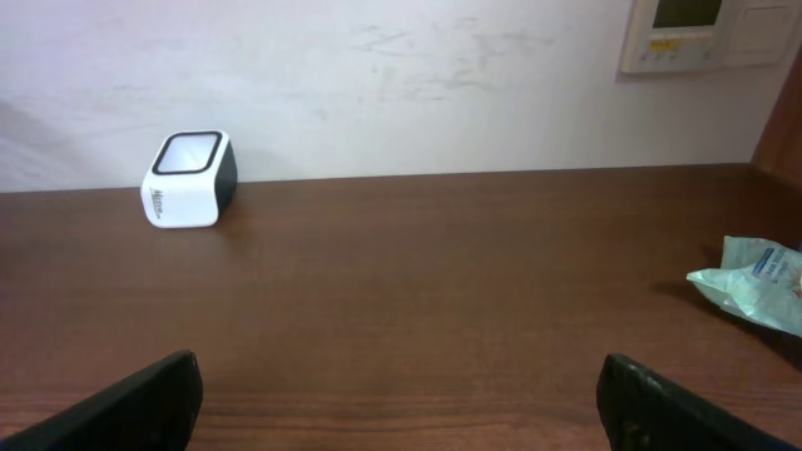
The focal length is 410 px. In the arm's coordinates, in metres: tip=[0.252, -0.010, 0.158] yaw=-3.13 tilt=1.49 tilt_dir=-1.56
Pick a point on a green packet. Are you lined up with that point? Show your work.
Green packet: at (753, 287)
Spot straight below the gripper: below the picture
Error right in the picture ≈ 0.280 m
Error up in the picture ≈ 0.193 m
Picture right, in the arm's axes = (cos(yaw), sin(yaw)) = (cos(-3.13), sin(-3.13)) = (-1.000, -0.012)
Picture up, in the arm's axes = (-sin(yaw), cos(yaw)) = (0.012, -1.000)
Move = error right · picture right + error up · picture up = 0.280 · (-1.000, -0.012) + 0.193 · (0.012, -1.000) = (-0.278, -0.196) m
Goal = tip + move = (0.252, -0.010) + (-0.278, -0.196) = (-0.026, -0.206) m
Distance to move = √((-0.278)² + (-0.196)²) = 0.340 m
Lined up (within 0.02 m)? 0.340 ≥ 0.02, so no
